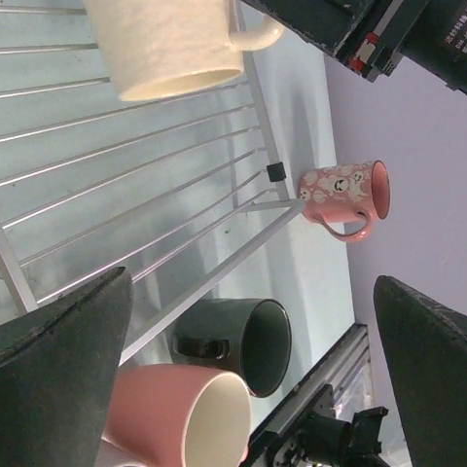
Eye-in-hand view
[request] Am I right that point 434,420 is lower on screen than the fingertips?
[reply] Yes
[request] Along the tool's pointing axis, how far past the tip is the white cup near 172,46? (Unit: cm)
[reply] About 16.1 centimetres
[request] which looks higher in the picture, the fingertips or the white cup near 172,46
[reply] The white cup near 172,46
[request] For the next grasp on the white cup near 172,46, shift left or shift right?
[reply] Left
